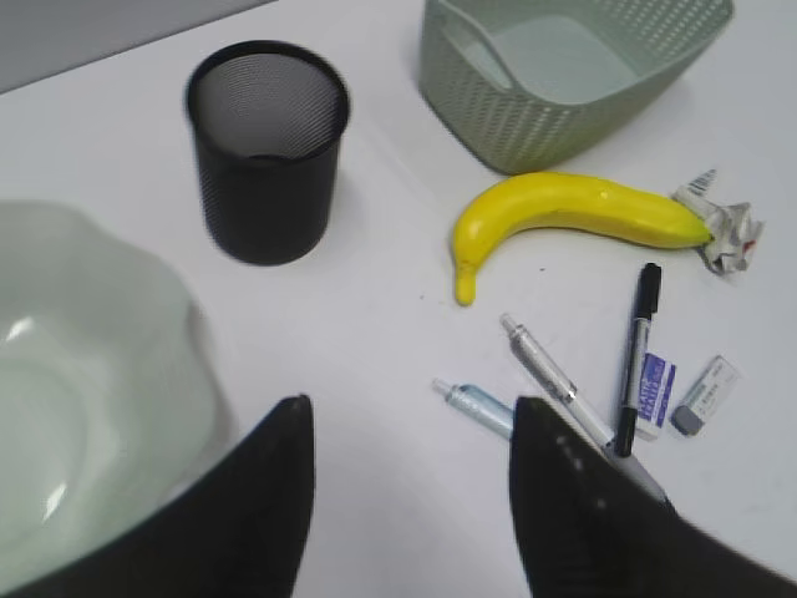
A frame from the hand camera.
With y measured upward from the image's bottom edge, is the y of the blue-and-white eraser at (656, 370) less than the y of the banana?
yes
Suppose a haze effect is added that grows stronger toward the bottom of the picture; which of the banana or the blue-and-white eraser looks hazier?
the blue-and-white eraser
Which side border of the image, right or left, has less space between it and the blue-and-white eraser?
right
